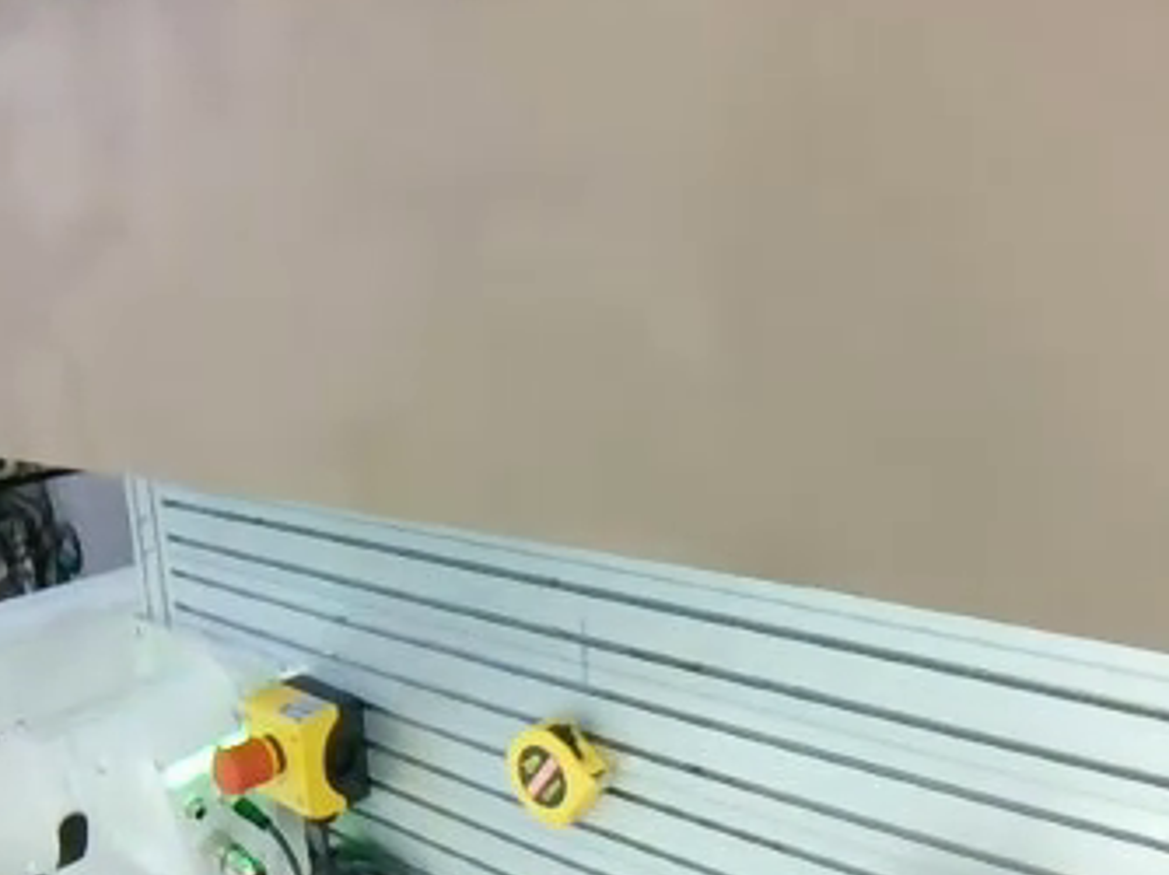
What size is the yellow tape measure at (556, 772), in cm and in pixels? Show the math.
Physical size ≈ 5.9 cm
Edge pixels: (520, 735), (589, 805)
Apparent size = √((589 - 520)² + (805 - 735)²) = 98 px
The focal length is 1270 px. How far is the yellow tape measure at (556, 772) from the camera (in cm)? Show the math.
Depth = focal length · physical size / apparent size = 1270 · 5.9 / 98 = 76.5 cm
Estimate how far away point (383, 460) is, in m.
0.586
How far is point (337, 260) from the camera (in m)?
0.570
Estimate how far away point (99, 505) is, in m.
3.017
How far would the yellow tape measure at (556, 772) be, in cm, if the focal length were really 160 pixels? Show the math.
Depth = focal length · physical size / apparent size = 160 · 5.9 / 98 = 9.6 cm
